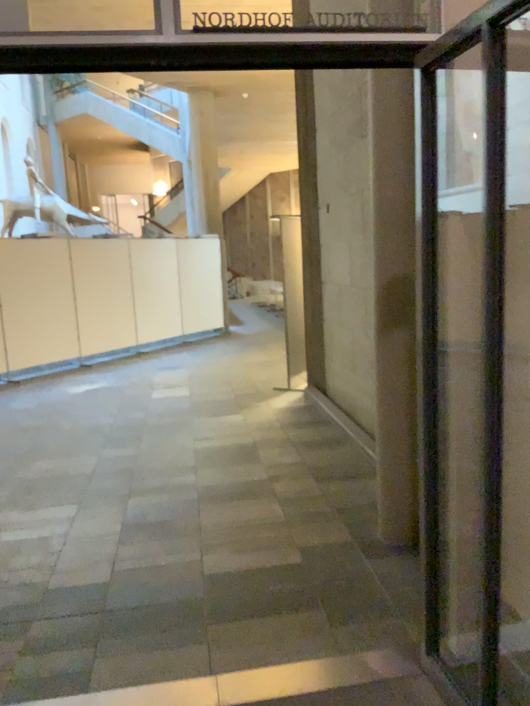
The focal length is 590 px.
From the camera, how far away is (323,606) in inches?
102

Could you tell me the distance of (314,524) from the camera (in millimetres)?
3389

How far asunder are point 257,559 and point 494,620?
1.47m

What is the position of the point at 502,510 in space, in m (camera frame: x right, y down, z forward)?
(0.66, 0.45, 1.63)

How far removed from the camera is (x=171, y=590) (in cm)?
278

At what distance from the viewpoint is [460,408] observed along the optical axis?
2.04 metres

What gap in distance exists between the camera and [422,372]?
2.23 meters

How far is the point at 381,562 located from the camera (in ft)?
9.58

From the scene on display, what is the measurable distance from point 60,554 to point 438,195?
2.62m

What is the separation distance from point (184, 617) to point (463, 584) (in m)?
1.19

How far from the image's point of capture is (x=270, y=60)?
1.84 m

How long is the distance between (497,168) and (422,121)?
501mm

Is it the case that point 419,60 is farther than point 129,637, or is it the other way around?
point 129,637

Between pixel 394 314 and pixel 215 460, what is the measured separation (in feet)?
7.03

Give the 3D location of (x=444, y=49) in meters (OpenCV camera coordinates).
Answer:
(0.53, -0.87, 1.75)

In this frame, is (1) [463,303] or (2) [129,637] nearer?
(1) [463,303]

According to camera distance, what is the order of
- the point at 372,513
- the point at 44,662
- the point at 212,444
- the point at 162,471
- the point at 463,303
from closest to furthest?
the point at 463,303
the point at 44,662
the point at 372,513
the point at 162,471
the point at 212,444

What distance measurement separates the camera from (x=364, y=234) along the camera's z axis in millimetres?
4793

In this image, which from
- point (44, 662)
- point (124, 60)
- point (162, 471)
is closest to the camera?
point (124, 60)

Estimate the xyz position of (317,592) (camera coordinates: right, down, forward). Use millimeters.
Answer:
(244, 1127, 2699)

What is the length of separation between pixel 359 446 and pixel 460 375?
2753 mm

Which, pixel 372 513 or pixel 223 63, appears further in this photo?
pixel 372 513

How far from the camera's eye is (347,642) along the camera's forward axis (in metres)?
2.35
